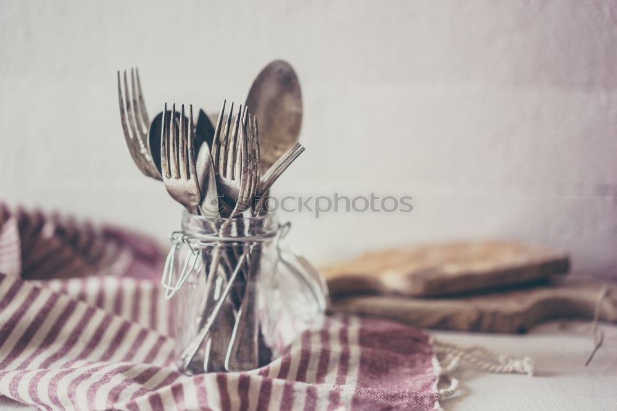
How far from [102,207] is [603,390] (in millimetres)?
687

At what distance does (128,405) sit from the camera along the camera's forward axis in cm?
38

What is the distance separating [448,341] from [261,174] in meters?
0.29

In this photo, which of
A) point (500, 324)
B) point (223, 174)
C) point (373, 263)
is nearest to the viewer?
point (223, 174)

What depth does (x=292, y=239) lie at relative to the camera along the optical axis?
0.80m

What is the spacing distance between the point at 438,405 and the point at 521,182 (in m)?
0.44

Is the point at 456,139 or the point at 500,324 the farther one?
the point at 456,139

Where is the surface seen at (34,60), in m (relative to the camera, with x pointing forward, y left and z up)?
(0.74, 0.39, 0.21)

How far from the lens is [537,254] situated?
0.69m

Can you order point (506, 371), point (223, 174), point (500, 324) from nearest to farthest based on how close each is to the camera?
point (223, 174), point (506, 371), point (500, 324)

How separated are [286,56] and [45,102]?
0.36 m

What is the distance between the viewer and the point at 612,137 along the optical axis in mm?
722

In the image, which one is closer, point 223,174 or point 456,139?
point 223,174

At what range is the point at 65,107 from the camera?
0.75 m

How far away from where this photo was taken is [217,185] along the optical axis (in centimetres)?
42

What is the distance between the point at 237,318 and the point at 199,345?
0.04m

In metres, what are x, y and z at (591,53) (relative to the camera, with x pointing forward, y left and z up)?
(0.69, -0.38, 0.20)

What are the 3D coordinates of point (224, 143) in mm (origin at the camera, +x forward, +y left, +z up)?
(411, 67, 50)

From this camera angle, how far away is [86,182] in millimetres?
780

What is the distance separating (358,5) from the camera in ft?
2.32

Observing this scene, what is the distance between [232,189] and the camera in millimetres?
416

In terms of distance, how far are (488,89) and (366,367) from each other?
1.45 feet

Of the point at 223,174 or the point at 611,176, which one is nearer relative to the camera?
the point at 223,174
